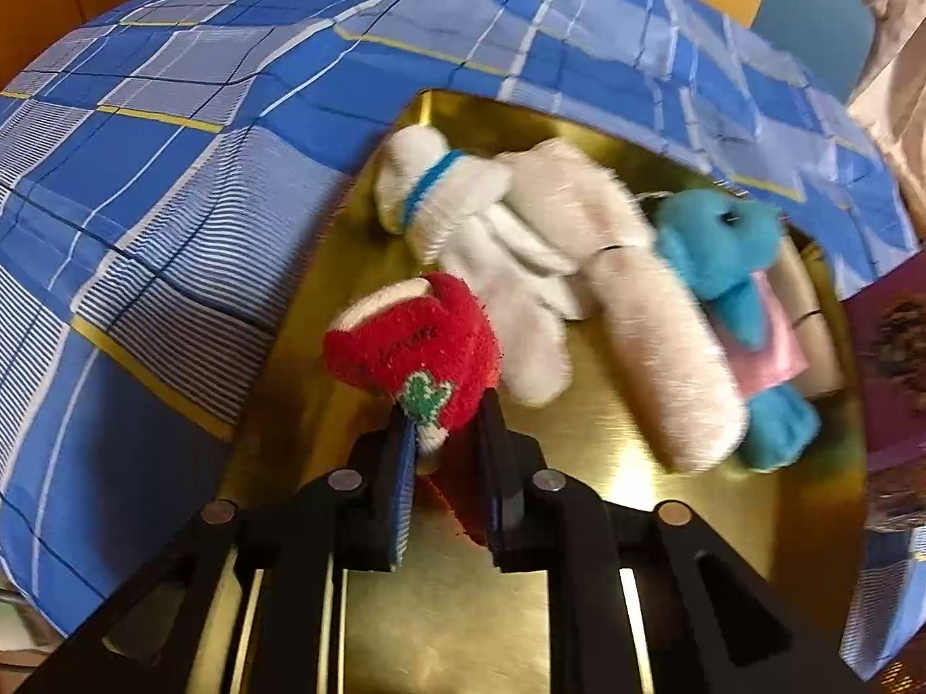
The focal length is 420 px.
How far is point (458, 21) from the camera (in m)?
0.342
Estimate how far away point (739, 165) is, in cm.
30.2
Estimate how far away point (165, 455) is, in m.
0.132
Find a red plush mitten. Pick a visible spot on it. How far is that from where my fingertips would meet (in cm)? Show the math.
Where the fingertips would meet: pixel (444, 396), depth ≈ 13.1 cm
Red plush mitten: pixel (419, 343), depth ≈ 10.4 cm
Ahead = object depth − fingertip depth = 10.4 − 13.1 = -2.7 cm
Right of the fingertips ≈ -0.6 cm
Down from the fingertips ≈ -2.1 cm
Distance = √(ahead² + right² + down²) = √((-2.7)² + (-0.6)² + (-2.1)²) = 3.5 cm
